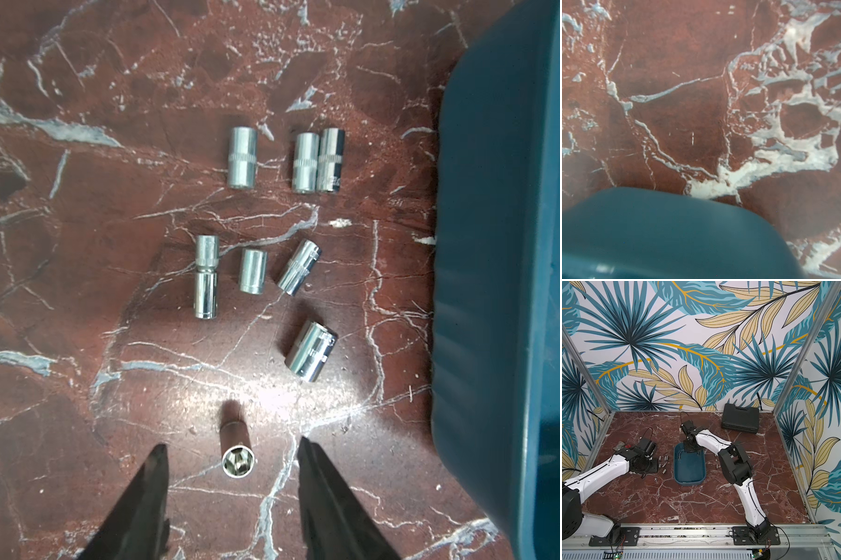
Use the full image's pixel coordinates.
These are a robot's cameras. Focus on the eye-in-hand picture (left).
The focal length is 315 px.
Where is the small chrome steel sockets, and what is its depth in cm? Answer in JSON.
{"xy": [251, 270], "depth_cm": 14.6}
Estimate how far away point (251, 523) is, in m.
0.176
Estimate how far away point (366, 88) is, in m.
0.151
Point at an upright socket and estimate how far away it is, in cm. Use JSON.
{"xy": [239, 458], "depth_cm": 14.9}
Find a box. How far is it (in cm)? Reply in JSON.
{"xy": [505, 290], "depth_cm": 11.2}
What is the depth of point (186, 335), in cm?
15.8
